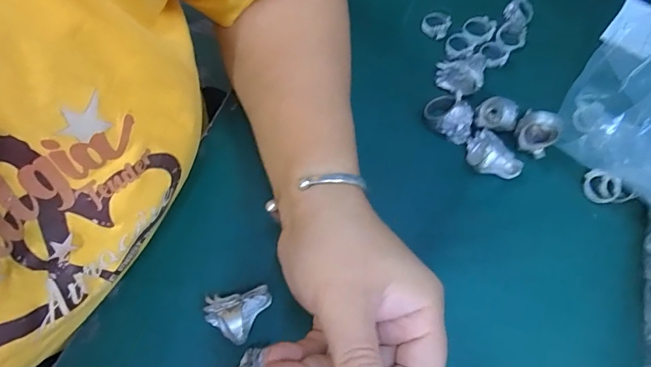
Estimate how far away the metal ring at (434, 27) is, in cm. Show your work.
Opposite edges: (422, 19), (448, 30)
True size ~ 2.2 cm
Size in pixels = sqrt((448 - 422)**2 + (30 - 19)**2) = 28 px
Focal length ~ 430 px
Distance = focal length * true size / size in pixels = 430 * 2.2 / 28 = 33.8 cm
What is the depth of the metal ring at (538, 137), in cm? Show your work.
Opposite edges: (556, 113), (533, 156)
True size ~ 3.3 cm
Size in pixels = sqrt((556 - 533)**2 + (156 - 113)**2) = 49 px
Distance = focal length * true size / size in pixels = 430 * 3.3 / 49 = 29.0 cm
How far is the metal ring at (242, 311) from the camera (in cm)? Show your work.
Opposite edges: (204, 301), (272, 301)
True size ~ 4.1 cm
Size in pixels = 272 - 204 = 68 px
Distance = focal length * true size / size in pixels = 430 * 4.1 / 68 = 25.9 cm
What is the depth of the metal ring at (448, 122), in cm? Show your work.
Opposite edges: (425, 104), (471, 134)
True size ~ 3.8 cm
Size in pixels = sqrt((471 - 425)**2 + (134 - 104)**2) = 55 px
Distance = focal length * true size / size in pixels = 430 * 3.8 / 55 = 29.7 cm
